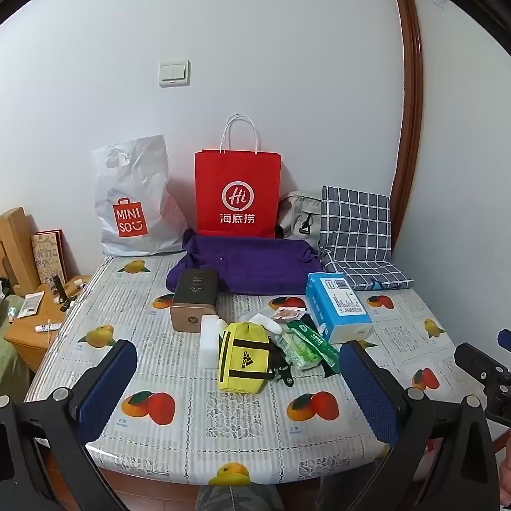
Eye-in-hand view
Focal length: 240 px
Prompt: Which one's nearer, the red paper bag at [237, 185] or the yellow pouch at [243, 353]?
Response: The yellow pouch, it seems.

Prompt: How wide is the yellow pouch at [243, 353], so I know how far to open the claw? Roughly is fine.
Response: I'd put it at 3 inches.

